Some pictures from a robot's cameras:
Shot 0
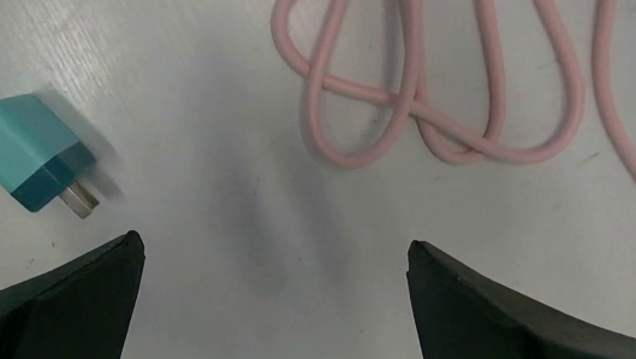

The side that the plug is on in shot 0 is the left.
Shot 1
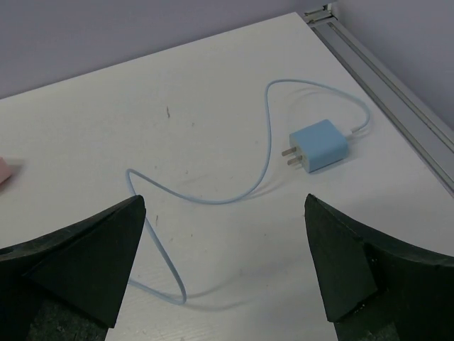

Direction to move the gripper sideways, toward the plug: right.
